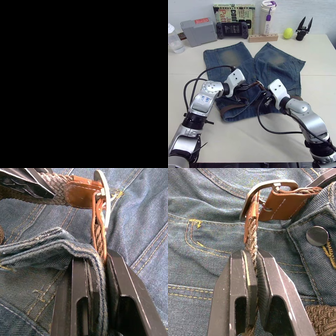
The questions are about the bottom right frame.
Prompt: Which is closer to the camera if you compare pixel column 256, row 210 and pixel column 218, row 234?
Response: pixel column 256, row 210

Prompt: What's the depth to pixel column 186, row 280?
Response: Approximately 9.9 cm.

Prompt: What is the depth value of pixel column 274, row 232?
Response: 12.0 cm, roughly.

